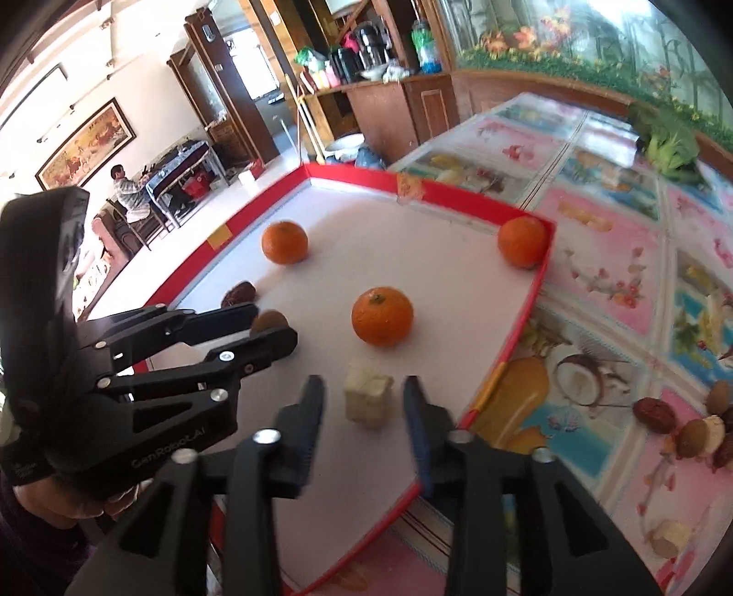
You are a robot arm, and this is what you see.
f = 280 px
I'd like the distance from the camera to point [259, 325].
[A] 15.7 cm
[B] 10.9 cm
[A]
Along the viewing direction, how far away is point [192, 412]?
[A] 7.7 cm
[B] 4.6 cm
[A]
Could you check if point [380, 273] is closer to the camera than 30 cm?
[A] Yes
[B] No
[A]
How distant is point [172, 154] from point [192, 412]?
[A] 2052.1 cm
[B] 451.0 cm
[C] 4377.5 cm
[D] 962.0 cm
[B]
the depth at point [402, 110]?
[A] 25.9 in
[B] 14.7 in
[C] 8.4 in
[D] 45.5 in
[D]
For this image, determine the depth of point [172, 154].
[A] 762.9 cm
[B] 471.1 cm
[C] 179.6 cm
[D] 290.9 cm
[D]
